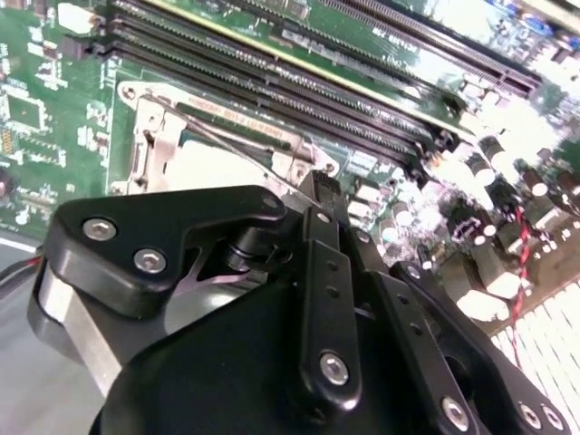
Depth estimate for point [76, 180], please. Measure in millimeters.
187 mm.

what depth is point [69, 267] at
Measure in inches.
Its depth is about 3 in.

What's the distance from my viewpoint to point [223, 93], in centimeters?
Point [223, 93] sits about 15 cm away.

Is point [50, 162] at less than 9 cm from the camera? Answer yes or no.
No.

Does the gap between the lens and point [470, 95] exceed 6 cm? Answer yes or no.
Yes.

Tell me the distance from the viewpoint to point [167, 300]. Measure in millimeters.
About 75 mm.

